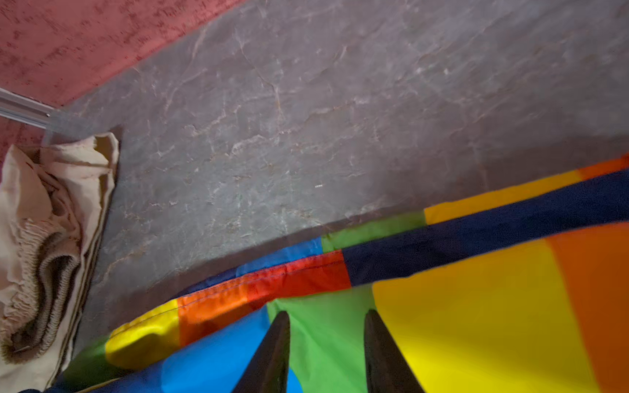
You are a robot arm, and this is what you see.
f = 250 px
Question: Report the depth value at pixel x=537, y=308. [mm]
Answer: 89 millimetres

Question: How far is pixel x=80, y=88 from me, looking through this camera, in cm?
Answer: 46.6 centimetres

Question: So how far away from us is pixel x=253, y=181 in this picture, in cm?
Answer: 22.0 centimetres

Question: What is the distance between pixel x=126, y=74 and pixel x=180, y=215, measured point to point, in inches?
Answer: 10.4 inches

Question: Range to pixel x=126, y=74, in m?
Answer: 0.373 metres

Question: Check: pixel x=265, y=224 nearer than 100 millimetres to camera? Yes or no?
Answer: no

